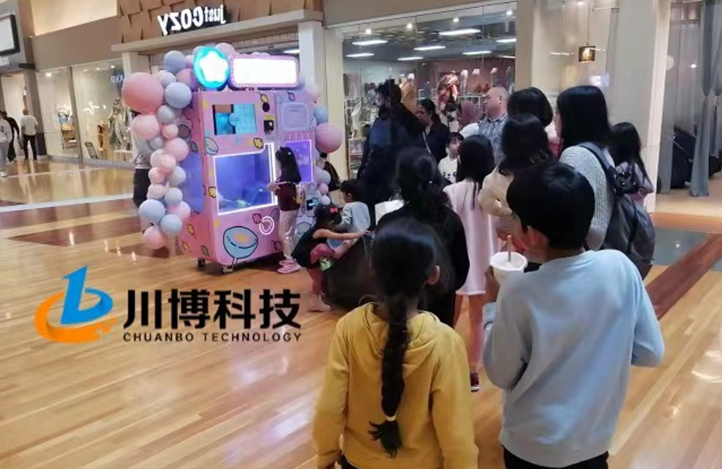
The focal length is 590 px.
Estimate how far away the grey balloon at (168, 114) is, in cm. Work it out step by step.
Edge pixels: (156, 114), (178, 114)
Physical size ≈ 18.2 cm
Size in pixels = 178 − 156 = 22 px
Distance from the camera = focal length × physical size / size in pixels = 590 × 18.2 / 22 = 488.1 cm
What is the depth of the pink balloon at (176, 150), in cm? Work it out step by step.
Edge pixels: (165, 141), (185, 157)
Physical size ≈ 21.6 cm
Size in pixels = √((185 − 165)² + (157 − 141)²) = 26 px
Distance from the camera = focal length × physical size / size in pixels = 590 × 21.6 / 26 = 490.2 cm
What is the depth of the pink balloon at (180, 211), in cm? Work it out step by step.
Edge pixels: (170, 206), (189, 217)
Physical size ≈ 18.6 cm
Size in pixels = √((189 − 170)² + (217 − 206)²) = 22 px
Distance from the camera = focal length × physical size / size in pixels = 590 × 18.6 / 22 = 498.8 cm
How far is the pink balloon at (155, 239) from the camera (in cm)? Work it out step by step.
Edge pixels: (154, 225), (154, 249)
Physical size ≈ 20.6 cm
Size in pixels = 249 − 225 = 24 px
Distance from the camera = focal length × physical size / size in pixels = 590 × 20.6 / 24 = 506.4 cm
